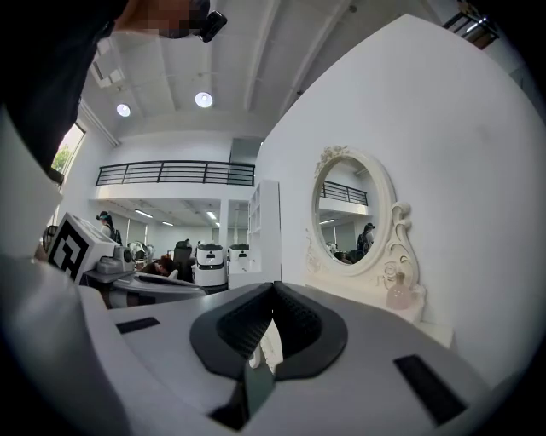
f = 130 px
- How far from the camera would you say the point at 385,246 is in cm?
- 37.4 centimeters
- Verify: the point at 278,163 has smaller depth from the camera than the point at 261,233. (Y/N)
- N
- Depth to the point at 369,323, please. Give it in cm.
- 4.2 centimeters
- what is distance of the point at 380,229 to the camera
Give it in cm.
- 39.2 centimeters
